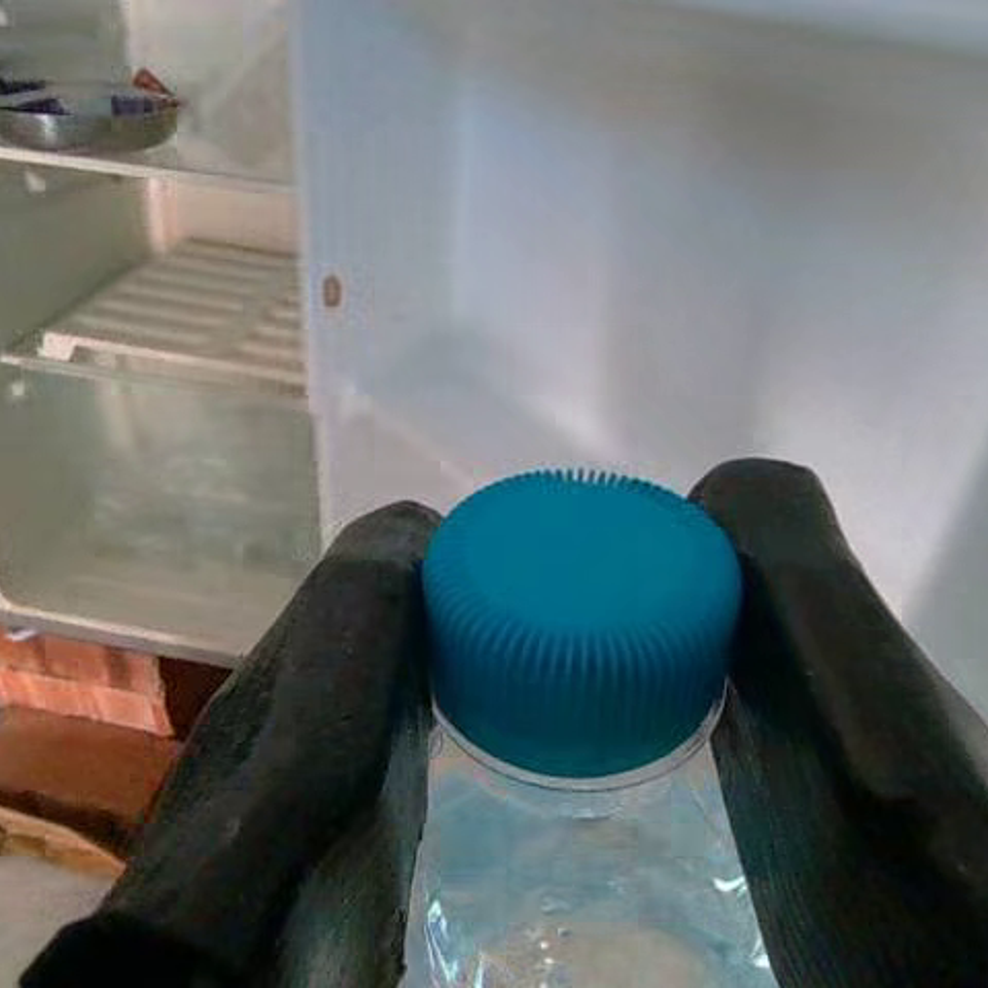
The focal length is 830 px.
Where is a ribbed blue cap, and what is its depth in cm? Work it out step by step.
Position in the image: (581, 591)
Edges: (581, 474), (581, 777)
Size in the image = 777 - 474 = 303 px
Real size ≈ 2.9 cm
Distance = focal length · real size / size in the image = 830 · 2.9 / 303 = 7.9 cm
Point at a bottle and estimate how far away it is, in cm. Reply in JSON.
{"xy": [554, 797], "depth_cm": 7.6}
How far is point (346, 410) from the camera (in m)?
0.412
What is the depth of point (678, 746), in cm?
7.5
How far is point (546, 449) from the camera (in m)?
0.377
